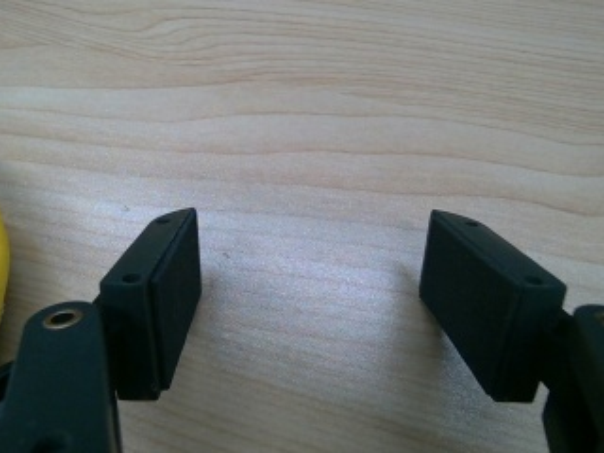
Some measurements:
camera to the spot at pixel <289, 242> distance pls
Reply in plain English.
The camera sees the spot at pixel <289, 242> at a depth of 114 millimeters.

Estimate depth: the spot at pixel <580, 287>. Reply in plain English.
The z-distance from the camera to the spot at pixel <580, 287> is 113 millimeters.

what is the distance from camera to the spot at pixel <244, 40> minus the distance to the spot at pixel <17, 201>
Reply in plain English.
The distance from the camera to the spot at pixel <244, 40> minus the distance to the spot at pixel <17, 201> comes out to 39 millimeters.

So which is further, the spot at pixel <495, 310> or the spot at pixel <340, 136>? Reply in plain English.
Between the spot at pixel <495, 310> and the spot at pixel <340, 136>, the one lying at greater depth is the spot at pixel <340, 136>.

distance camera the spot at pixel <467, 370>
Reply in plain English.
The camera depth at the spot at pixel <467, 370> is 101 millimeters.

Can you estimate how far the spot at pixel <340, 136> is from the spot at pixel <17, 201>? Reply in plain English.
The spot at pixel <340, 136> lies at a distance from the spot at pixel <17, 201> of about 100 millimeters.

